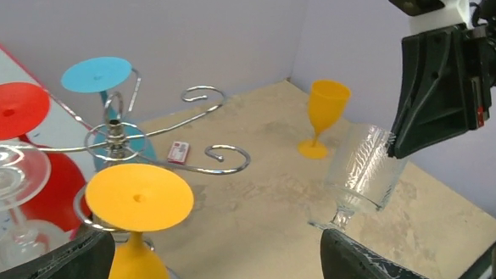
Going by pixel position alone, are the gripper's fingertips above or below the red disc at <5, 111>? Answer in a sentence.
In the image, the gripper's fingertips are below the red disc at <5, 111>.
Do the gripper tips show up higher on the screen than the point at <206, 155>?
No.
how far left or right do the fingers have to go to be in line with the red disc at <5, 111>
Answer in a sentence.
The lateral move that lines the hand up with the red disc at <5, 111> is 7.9 inches left.
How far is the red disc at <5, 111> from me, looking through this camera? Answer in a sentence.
The camera is separated from the red disc at <5, 111> by 12.9 inches.
